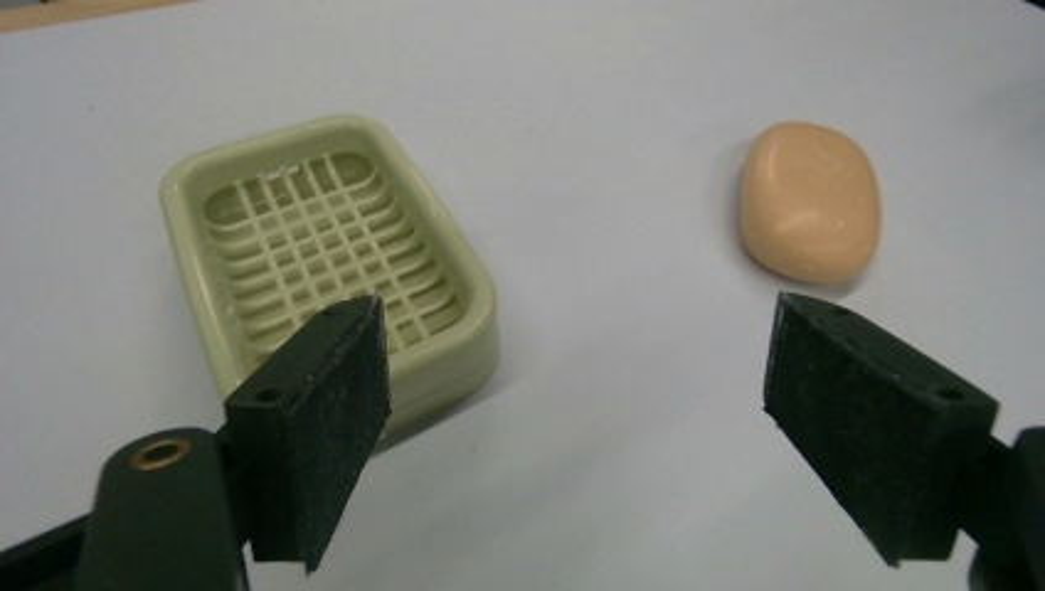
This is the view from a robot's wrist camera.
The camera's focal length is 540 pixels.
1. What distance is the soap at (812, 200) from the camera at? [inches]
Roughly 8.6 in from the viewpoint.
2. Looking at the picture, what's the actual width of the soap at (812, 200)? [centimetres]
5.8 cm wide.
